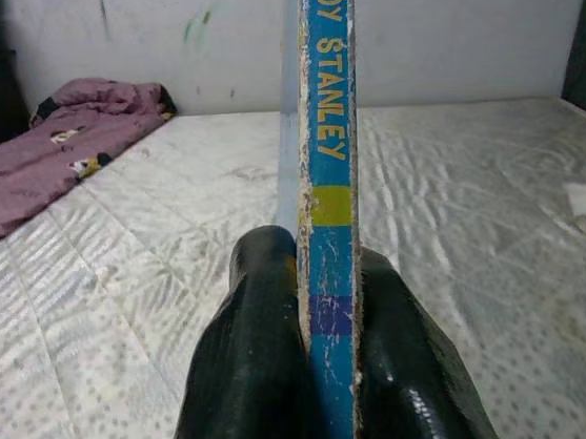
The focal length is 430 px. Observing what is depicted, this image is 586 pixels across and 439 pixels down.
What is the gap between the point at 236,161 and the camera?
3.525 feet

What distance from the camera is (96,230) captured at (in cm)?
81.1

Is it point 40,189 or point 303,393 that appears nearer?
point 303,393

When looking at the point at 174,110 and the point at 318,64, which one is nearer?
the point at 318,64

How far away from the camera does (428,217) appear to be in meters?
0.760

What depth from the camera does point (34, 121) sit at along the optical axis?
151.4 cm

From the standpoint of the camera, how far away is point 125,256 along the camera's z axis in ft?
2.350

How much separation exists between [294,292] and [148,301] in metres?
0.581

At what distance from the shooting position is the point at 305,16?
0.256 feet

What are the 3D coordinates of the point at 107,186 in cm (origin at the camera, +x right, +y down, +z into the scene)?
(-43.8, -7.8, 99.8)

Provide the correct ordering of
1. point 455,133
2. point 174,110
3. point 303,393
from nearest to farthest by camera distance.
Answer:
point 303,393 → point 455,133 → point 174,110

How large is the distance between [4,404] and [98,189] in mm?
612

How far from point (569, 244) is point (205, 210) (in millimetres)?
629

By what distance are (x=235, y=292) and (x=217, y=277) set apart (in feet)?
1.908

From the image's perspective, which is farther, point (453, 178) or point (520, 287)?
point (453, 178)

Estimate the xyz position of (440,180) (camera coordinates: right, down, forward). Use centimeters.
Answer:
(30.2, -8.1, 89.1)

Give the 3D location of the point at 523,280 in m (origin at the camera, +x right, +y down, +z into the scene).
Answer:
(0.317, 0.085, 0.595)

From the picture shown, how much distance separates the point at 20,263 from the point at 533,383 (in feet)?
2.566

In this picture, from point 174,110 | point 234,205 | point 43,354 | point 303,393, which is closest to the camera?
point 303,393

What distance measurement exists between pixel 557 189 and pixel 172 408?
78.3 centimetres

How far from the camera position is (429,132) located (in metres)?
1.153

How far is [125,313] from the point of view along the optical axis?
0.586 meters

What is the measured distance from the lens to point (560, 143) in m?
1.021
